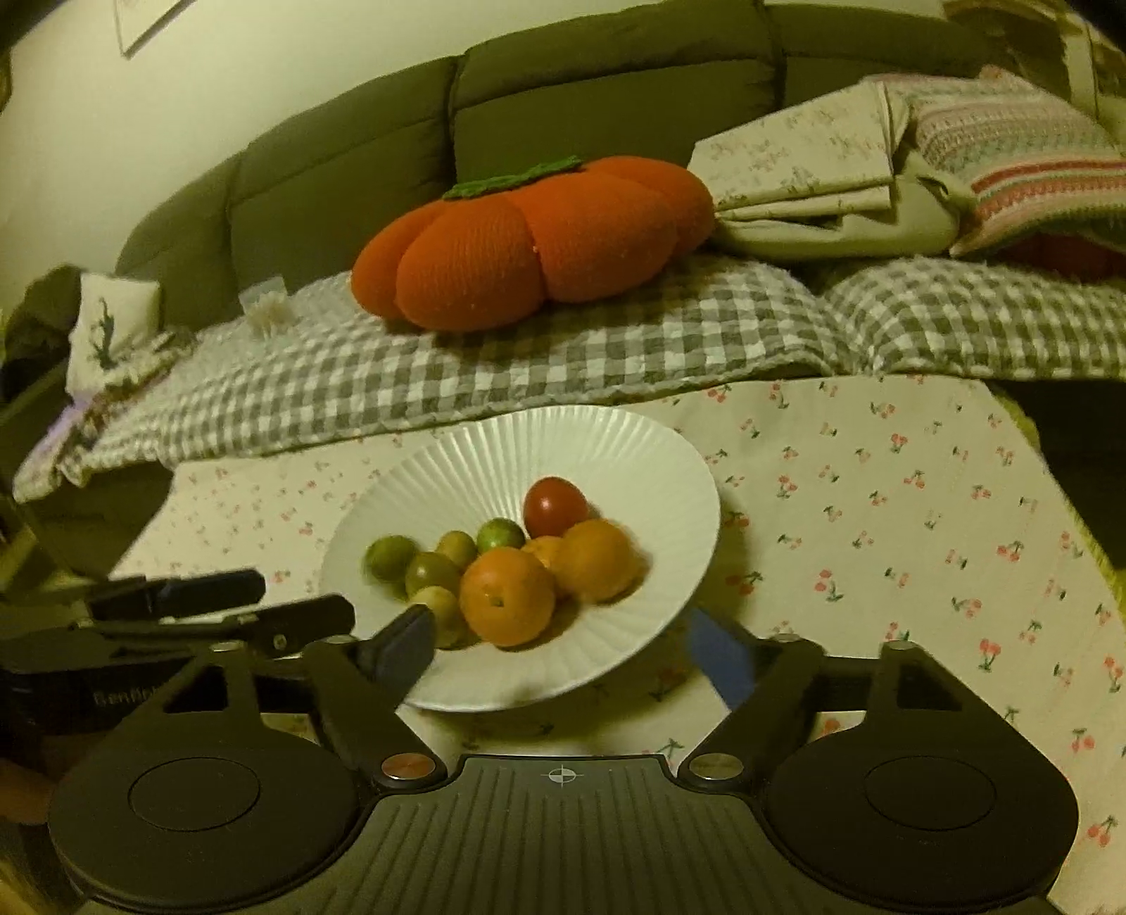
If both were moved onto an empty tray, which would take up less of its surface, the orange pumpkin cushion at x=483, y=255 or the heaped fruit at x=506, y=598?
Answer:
the heaped fruit
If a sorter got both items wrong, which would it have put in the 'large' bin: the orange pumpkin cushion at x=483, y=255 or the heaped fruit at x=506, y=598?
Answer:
the heaped fruit
